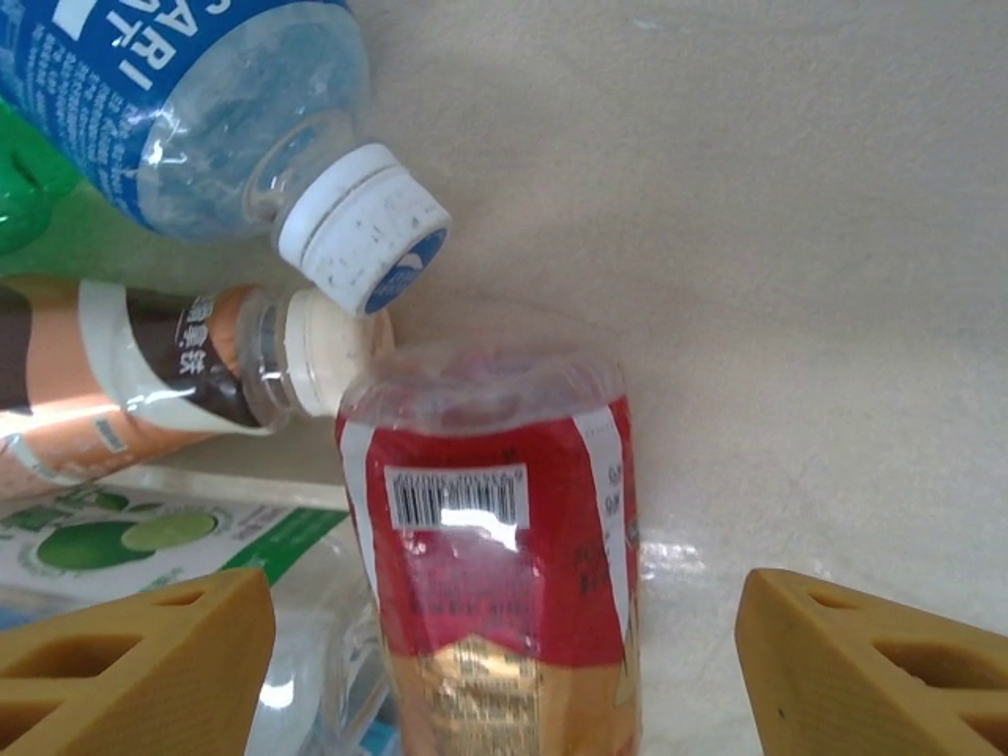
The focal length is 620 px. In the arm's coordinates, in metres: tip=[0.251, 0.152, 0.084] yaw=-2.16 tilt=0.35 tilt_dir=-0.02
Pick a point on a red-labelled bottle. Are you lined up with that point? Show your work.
Red-labelled bottle: pixel (501, 583)
Going straight down, the gripper lands at: (521, 556)
Error right in the image ~ -0.003 m
Error up in the image ~ -0.006 m
Image right, in the arm's axes = (cos(yaw), sin(yaw)) = (cos(-2.16), sin(-2.16)) = (-0.556, -0.831)
Image up, in the arm's axes = (-sin(yaw), cos(yaw)) = (0.831, -0.556)
Move = error right * image right + error up * image up = -0.003 * (-0.556, -0.831) + (-0.006) * (0.831, -0.556) = (-0.003, 0.006) m
New position = tip + move = (0.251, 0.152) + (-0.003, 0.006) = (0.248, 0.158) m
Length of the move = sqrt((-0.003)**2 + 0.006**2) = 0.007 m
Lined up (within 0.02 m)? 0.007 < 0.02, so yes
